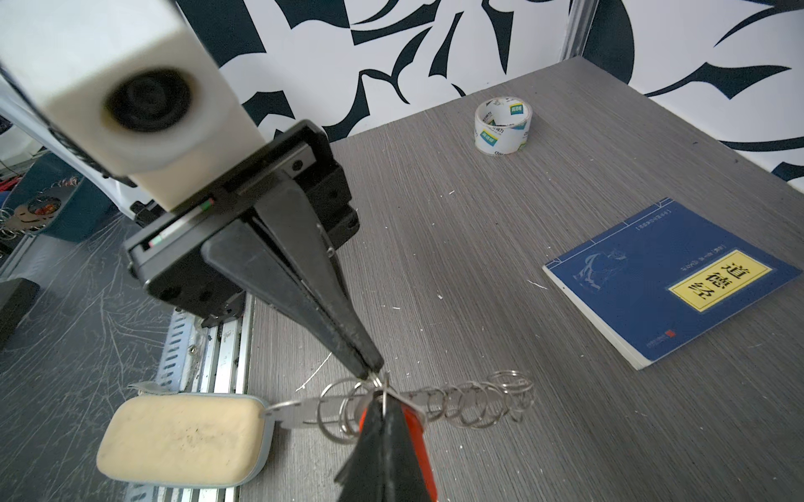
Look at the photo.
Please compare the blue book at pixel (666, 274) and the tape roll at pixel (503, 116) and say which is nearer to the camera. the blue book
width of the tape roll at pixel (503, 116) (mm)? about 83 mm
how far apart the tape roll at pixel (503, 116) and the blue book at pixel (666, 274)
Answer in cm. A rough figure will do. about 33 cm
